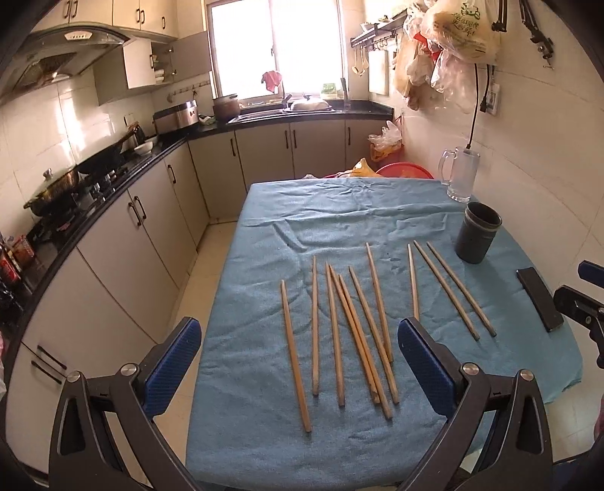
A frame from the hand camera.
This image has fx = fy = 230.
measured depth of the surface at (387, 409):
20.8 cm
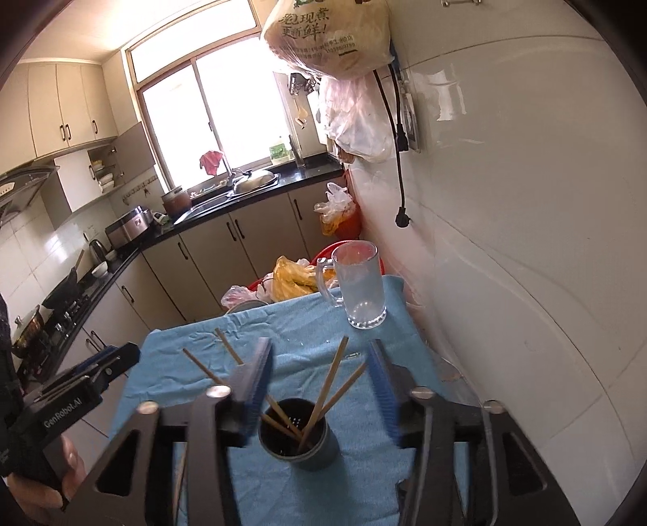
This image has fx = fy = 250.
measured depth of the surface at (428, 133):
35.6 cm
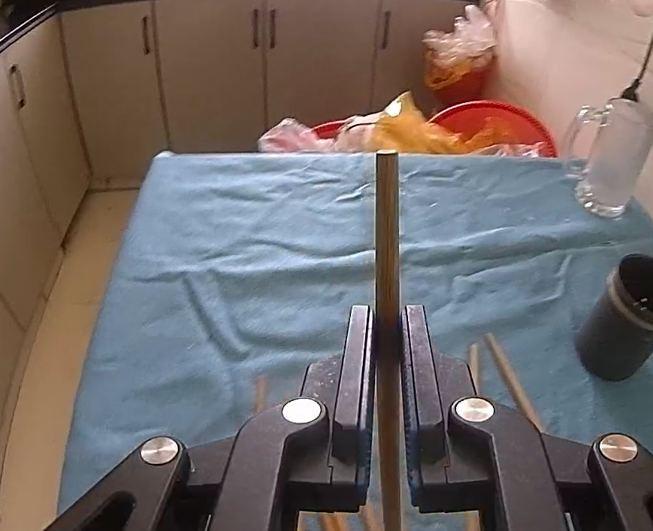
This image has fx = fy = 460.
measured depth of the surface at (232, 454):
7.0 cm
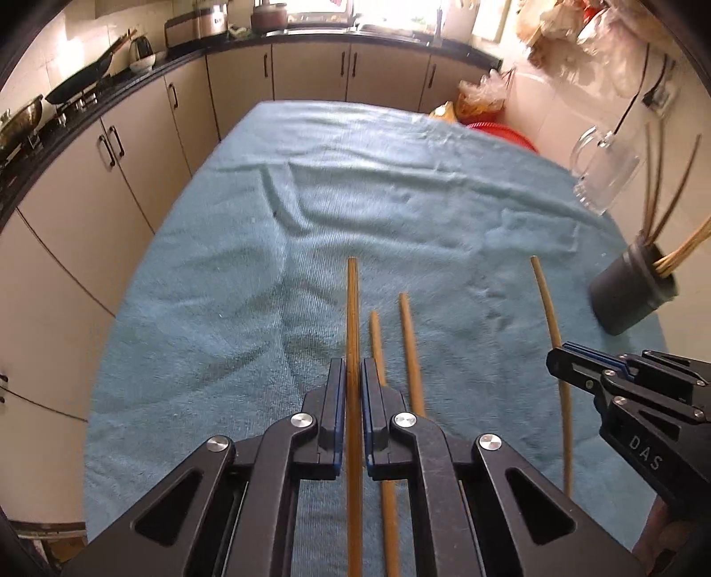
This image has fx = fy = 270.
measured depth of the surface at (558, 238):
26.7 cm
